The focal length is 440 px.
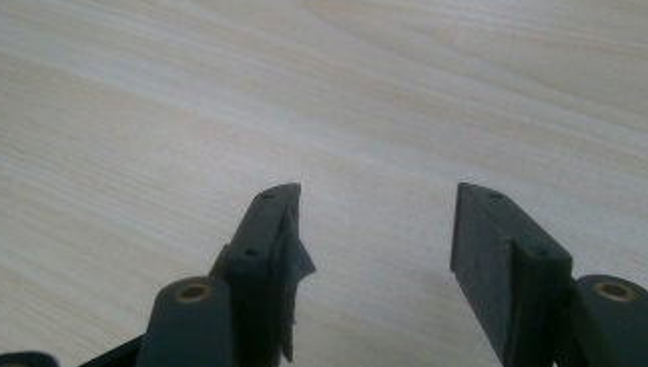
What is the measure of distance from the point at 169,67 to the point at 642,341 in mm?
183

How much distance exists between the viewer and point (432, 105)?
16.4 centimetres

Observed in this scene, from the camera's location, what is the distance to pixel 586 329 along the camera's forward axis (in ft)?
0.20

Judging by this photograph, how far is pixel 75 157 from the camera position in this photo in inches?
6.90

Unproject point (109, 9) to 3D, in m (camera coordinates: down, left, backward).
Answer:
(-0.080, 0.098, -0.203)

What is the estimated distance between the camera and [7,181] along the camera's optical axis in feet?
0.57

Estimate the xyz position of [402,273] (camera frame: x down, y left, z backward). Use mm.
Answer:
(30, -26, -143)

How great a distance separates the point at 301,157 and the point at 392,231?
0.142 feet

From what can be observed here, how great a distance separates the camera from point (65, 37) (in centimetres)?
20.0

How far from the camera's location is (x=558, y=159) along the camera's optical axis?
0.15 m

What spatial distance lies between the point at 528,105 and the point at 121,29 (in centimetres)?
17.5

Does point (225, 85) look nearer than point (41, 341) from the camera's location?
No

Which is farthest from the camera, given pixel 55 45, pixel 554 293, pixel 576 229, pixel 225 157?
pixel 55 45

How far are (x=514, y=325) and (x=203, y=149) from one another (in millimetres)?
130

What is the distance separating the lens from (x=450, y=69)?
0.553ft

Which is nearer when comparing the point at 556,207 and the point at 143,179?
the point at 556,207

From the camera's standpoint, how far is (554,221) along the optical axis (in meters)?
0.14

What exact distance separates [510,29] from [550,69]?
0.02m

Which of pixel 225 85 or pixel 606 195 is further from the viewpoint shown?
pixel 225 85

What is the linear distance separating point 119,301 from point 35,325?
30 mm

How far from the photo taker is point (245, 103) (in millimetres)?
174

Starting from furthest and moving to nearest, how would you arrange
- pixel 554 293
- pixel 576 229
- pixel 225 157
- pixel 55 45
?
1. pixel 55 45
2. pixel 225 157
3. pixel 576 229
4. pixel 554 293

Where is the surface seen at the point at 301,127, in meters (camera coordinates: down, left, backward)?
(-0.021, 0.008, -0.167)
